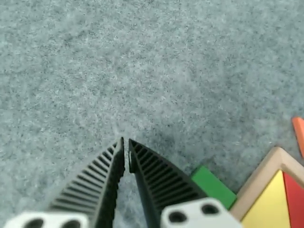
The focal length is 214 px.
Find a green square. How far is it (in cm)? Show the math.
Position in the image: (214, 186)
Edge pixels: (194, 170), (232, 204)
Size in pixels = √((232 - 194)² + (204 - 170)²) = 51 px
Physical size ≈ 3.7 cm
Distance from the camera = focal length × physical size / size in pixels = 214 × 3.7 / 51 = 15.5 cm
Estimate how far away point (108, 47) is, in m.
0.19
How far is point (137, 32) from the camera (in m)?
0.20
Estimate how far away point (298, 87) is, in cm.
19.9
